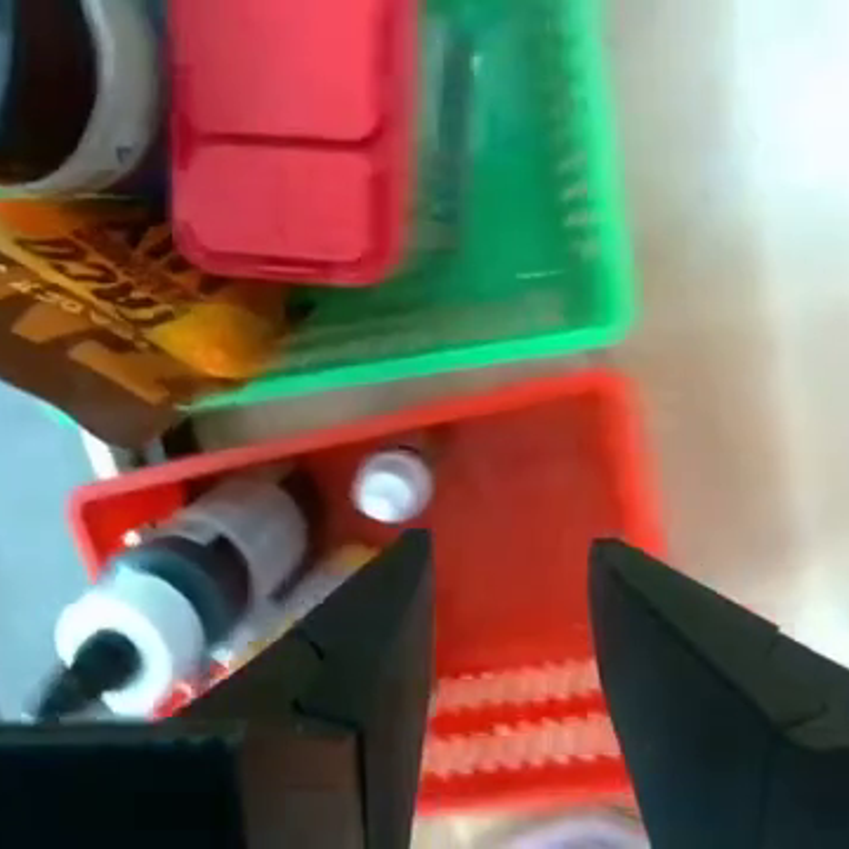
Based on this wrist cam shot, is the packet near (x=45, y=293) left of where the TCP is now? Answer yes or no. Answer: Yes.
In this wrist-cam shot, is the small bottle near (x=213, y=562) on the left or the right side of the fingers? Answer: For the small bottle near (x=213, y=562), it's left.
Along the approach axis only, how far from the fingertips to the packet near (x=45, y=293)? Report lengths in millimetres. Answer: About 51 millimetres, forward only.
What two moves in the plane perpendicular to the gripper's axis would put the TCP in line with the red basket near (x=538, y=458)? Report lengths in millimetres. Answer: Aligning the claw with the red basket near (x=538, y=458) in gripper coordinates takes 19 millimetres to the right and 34 millimetres down.
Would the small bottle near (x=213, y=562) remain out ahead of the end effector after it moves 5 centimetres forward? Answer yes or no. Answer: Yes.
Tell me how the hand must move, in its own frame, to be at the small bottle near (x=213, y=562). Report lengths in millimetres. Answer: Move 68 millimetres to the left, 41 millimetres down and 73 millimetres forward.
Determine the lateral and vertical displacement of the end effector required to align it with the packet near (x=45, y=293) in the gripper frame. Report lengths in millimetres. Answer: To center the packet near (x=45, y=293) on the tool axis, the gripper moves 88 millimetres to the left and 30 millimetres up.
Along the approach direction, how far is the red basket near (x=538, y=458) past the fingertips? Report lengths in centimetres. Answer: Around 12.5 centimetres to go.
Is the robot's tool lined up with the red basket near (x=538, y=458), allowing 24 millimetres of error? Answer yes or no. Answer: No.
